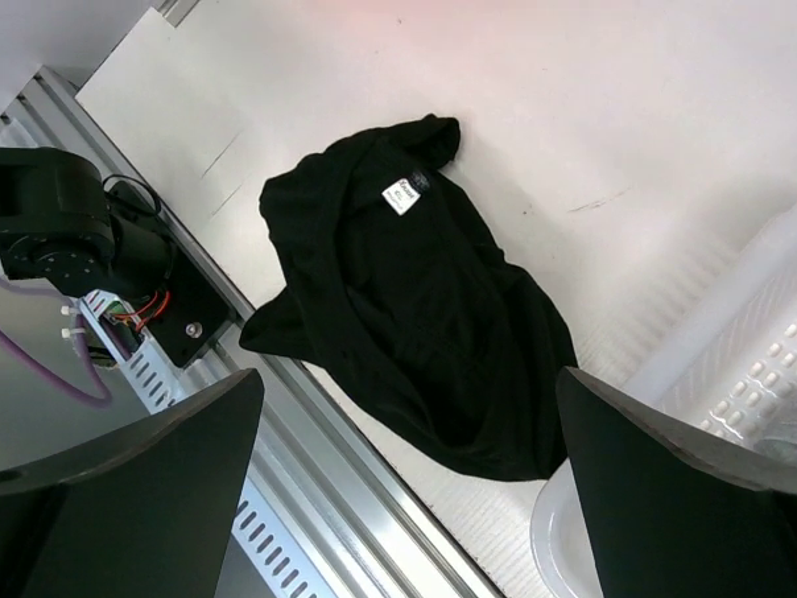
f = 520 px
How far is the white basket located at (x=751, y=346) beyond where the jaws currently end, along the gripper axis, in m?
0.11
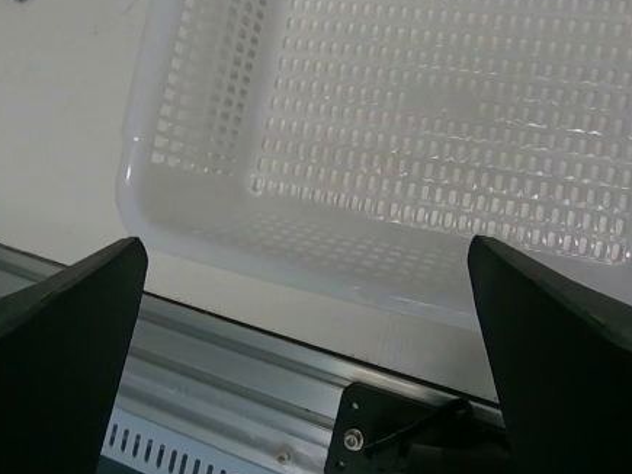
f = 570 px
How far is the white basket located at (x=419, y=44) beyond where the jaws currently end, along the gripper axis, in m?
0.25
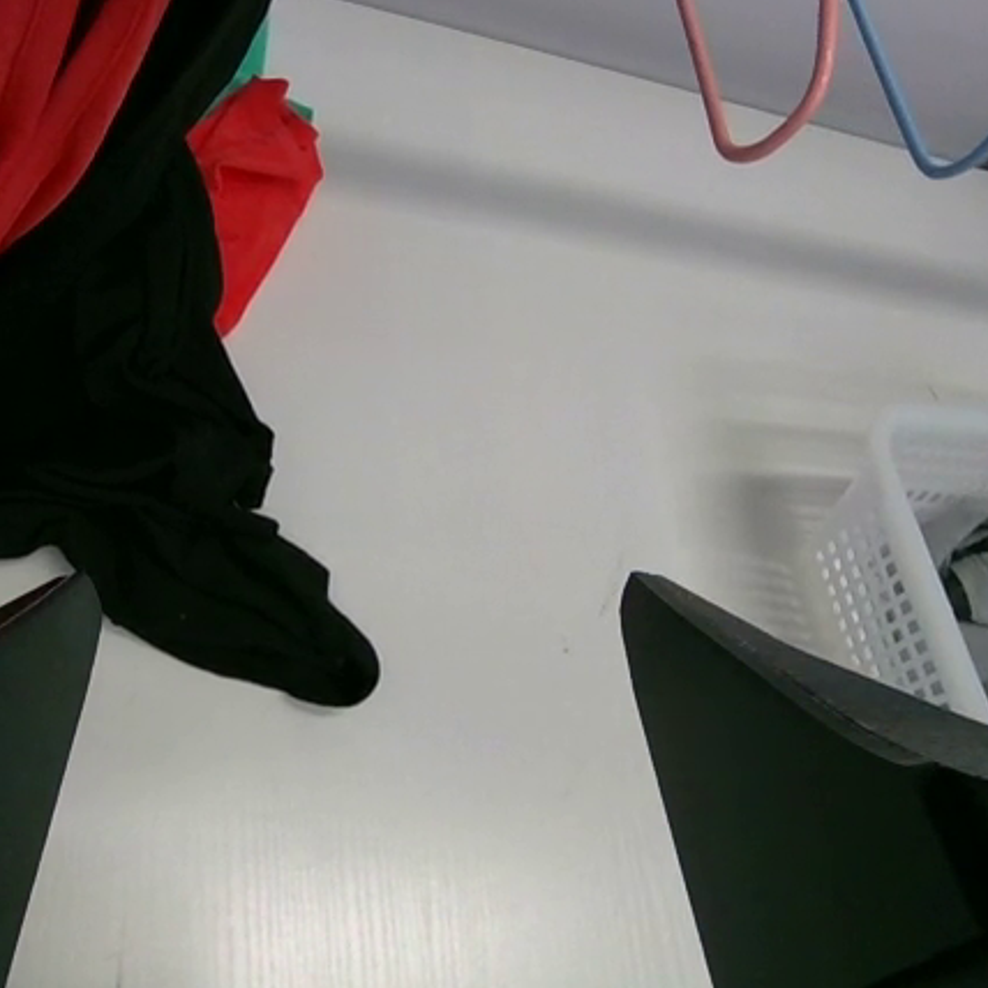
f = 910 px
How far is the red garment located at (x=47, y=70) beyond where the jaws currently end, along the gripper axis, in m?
0.16
